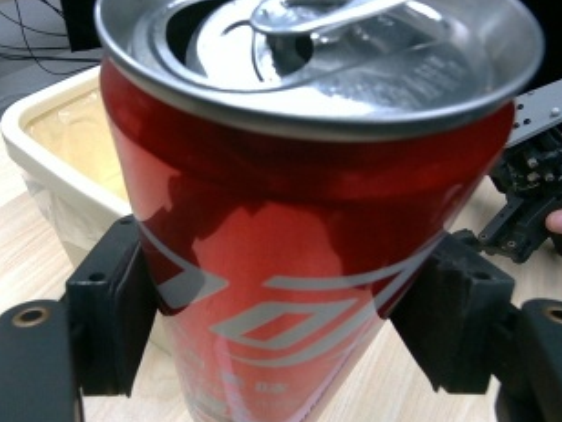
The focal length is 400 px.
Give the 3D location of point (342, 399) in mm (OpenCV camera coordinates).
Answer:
(42, 131, 280)

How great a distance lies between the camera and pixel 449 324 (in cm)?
8.0

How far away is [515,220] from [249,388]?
32.0 cm

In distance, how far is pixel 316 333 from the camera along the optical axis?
2.79 inches

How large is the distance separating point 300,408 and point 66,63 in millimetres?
2061

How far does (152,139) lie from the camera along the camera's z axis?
0.157 feet

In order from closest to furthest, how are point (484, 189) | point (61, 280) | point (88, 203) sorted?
point (88, 203), point (61, 280), point (484, 189)

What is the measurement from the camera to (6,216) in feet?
1.10

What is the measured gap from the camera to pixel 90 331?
0.227ft

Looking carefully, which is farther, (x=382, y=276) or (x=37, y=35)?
(x=37, y=35)

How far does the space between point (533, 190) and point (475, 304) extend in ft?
1.02

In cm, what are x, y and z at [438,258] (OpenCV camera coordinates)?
(3.2, 1.0, 8.4)

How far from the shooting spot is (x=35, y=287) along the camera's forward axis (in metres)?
0.29

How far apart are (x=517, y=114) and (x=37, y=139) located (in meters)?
0.34

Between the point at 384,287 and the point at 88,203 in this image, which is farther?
the point at 88,203

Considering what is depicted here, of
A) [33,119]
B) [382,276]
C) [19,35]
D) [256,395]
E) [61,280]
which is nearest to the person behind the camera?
[382,276]

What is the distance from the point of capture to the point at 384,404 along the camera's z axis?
282 mm

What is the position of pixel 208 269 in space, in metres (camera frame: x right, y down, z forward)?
(-0.011, 0.009, 0.061)

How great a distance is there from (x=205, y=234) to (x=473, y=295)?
0.166 ft

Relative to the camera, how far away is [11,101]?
4.923 feet

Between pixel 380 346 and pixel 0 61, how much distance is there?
2.08 m

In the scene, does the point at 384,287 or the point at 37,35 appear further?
the point at 37,35

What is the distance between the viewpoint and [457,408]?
0.29 metres
